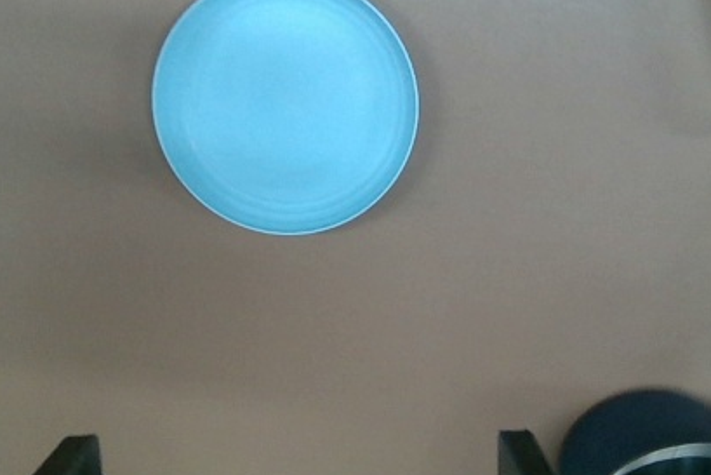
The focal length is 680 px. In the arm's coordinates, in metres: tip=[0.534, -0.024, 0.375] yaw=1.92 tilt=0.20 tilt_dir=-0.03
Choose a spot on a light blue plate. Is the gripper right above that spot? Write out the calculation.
Light blue plate: at (285, 98)
Spot straight below the gripper: (363, 128)
Gap right in the picture ≈ -0.059 m
Gap up in the picture ≈ 0.024 m
Picture right, in the arm's axes = (cos(yaw), sin(yaw)) = (cos(1.92), sin(1.92)) = (-0.342, 0.940)
Picture up, in the arm's axes = (-sin(yaw), cos(yaw)) = (-0.940, -0.342)
Move = gap right · picture right + gap up · picture up = -0.059 · (-0.342, 0.940) + 0.024 · (-0.940, -0.342) = (-0.002, -0.064) m
New position = tip + move = (0.534, -0.024) + (-0.002, -0.064) = (0.532, -0.088) m
Length of the move = √((-0.002)² + (-0.064)²) = 0.064 m
Lined up (within 0.02 m)? 0.064 ≥ 0.02, so no
